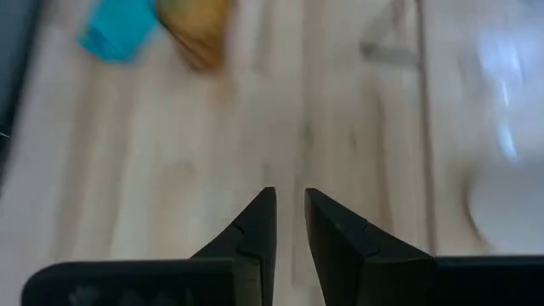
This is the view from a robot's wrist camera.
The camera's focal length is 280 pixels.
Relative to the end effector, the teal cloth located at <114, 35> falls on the left.
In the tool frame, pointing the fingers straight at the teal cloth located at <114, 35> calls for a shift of 22 centimeters to the left and 8 centimeters up.
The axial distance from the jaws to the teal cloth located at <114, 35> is 31 centimeters.
